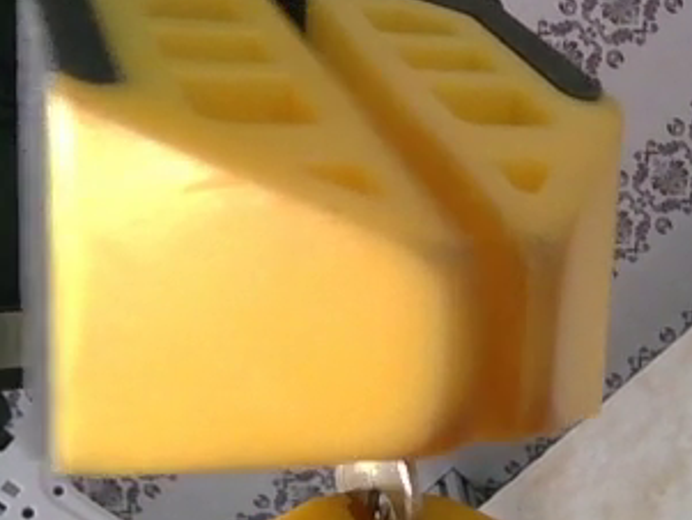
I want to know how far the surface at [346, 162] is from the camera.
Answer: 6.9 centimeters
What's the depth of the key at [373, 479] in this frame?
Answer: 8.8 centimeters
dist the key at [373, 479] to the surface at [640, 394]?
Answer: 63.2 centimeters
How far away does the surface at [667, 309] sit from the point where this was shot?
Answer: 76.1 centimeters
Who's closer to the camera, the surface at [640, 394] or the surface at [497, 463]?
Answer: the surface at [640, 394]
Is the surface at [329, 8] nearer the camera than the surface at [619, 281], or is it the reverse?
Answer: the surface at [329, 8]
